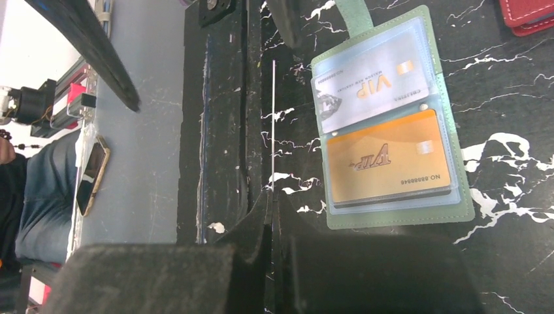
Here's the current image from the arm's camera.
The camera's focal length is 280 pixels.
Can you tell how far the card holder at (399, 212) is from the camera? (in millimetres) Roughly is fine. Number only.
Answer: 200
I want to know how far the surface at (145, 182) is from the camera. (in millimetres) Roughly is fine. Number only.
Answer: 460
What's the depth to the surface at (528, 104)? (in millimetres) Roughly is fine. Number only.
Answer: 168
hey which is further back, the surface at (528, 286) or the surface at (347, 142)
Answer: surface at (347, 142)
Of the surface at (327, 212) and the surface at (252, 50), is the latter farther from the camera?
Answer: yep
